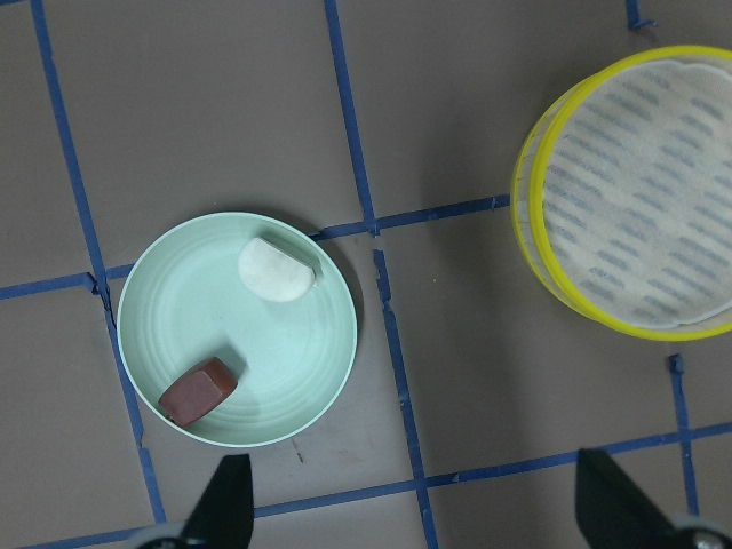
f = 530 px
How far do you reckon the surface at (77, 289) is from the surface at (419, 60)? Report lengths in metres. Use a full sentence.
The segment joining the surface at (77, 289) and the surface at (419, 60) has a length of 0.357 metres.
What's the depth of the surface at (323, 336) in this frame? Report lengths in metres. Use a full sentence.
The range from the camera to the surface at (323, 336) is 0.463 metres.
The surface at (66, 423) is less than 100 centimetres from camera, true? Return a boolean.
True
